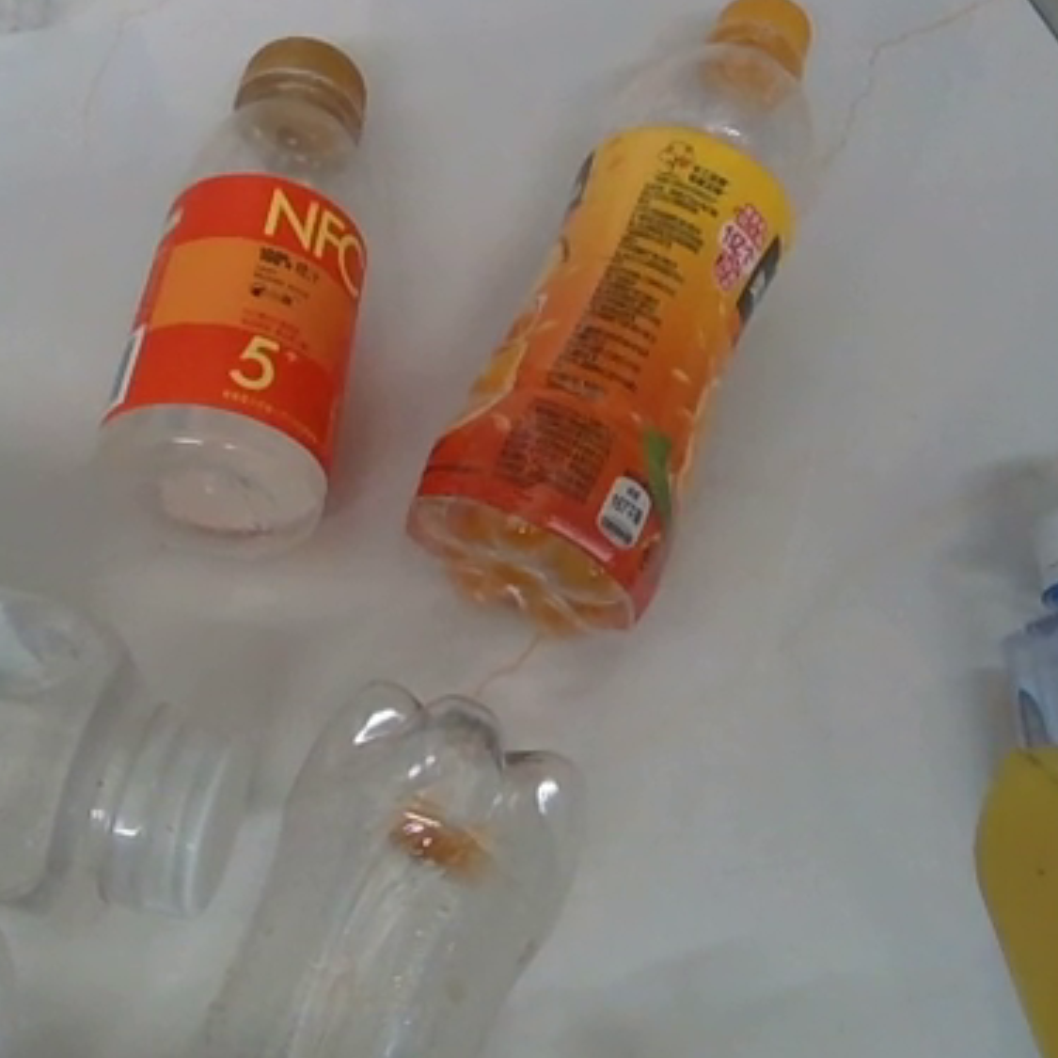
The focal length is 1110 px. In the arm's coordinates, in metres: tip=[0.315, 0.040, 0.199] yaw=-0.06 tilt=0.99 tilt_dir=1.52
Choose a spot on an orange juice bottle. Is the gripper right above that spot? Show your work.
Orange juice bottle: pixel (622, 376)
Spot straight below the gripper: (440, 937)
Offset right in the picture ≈ 0.043 m
Offset up in the picture ≈ 0.120 m
Picture right, in the arm's axes = (cos(yaw), sin(yaw)) = (cos(-0.06), sin(-0.06)) = (0.998, -0.060)
Picture up, in the arm's axes = (-sin(yaw), cos(yaw)) = (0.060, 0.998)
Move = offset right × picture right + offset up × picture up = 0.043 × (0.998, -0.060) + 0.120 × (0.060, 0.998) = (0.050, 0.117) m
Target = tip + move = (0.315, 0.040) + (0.050, 0.117) = (0.365, 0.157) m
Length of the move = √(0.050² + 0.117²) = 0.127 m
Lined up (within 0.02 m)? 0.127 ≥ 0.02, so no
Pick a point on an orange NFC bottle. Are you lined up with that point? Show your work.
Orange NFC bottle: pixel (241, 337)
Spot straight below the gripper: (440, 937)
Offset right in the picture ≈ -0.048 m
Offset up in the picture ≈ 0.130 m
Picture right, in the arm's axes = (cos(yaw), sin(yaw)) = (cos(-0.06), sin(-0.06)) = (0.998, -0.060)
Picture up, in the arm's axes = (-sin(yaw), cos(yaw)) = (0.060, 0.998)
Move = offset right × picture right + offset up × picture up = -0.048 × (0.998, -0.060) + 0.130 × (0.060, 0.998) = (-0.040, 0.133) m
Target = tip + move = (0.315, 0.040) + (-0.040, 0.133) = (0.275, 0.173) m
Length of the move = √((-0.040)² + 0.133²) = 0.139 m
Lined up (within 0.02 m)? 0.139 ≥ 0.02, so no
